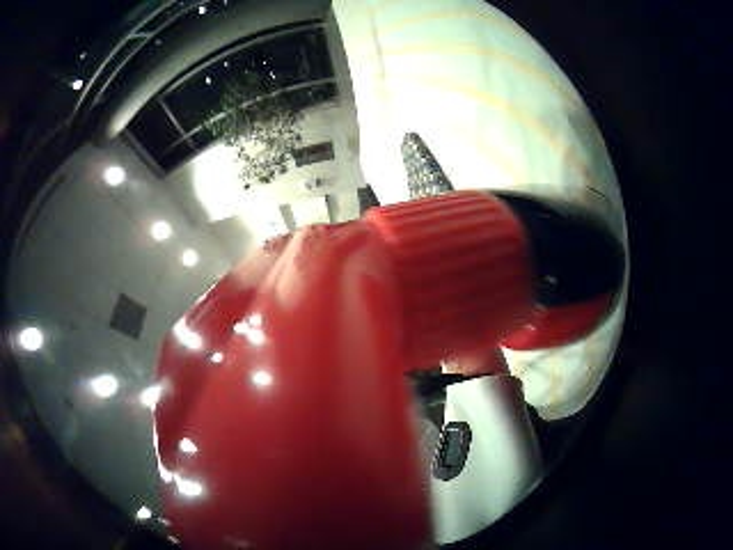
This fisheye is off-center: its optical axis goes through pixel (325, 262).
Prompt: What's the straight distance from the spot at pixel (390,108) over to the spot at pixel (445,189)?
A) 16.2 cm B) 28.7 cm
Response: B

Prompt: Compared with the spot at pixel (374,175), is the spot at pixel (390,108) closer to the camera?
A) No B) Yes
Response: B

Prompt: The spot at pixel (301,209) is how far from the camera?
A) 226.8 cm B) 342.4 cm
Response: B

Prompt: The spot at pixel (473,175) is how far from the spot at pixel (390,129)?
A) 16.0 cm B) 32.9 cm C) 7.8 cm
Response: B

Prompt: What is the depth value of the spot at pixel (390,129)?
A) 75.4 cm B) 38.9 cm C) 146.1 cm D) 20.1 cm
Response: B

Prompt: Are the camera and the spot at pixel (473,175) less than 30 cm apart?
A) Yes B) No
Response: A

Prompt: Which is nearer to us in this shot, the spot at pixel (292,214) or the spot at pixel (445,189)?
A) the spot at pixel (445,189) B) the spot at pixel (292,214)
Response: A

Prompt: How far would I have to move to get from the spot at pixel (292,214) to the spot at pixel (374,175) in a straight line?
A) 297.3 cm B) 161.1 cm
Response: A

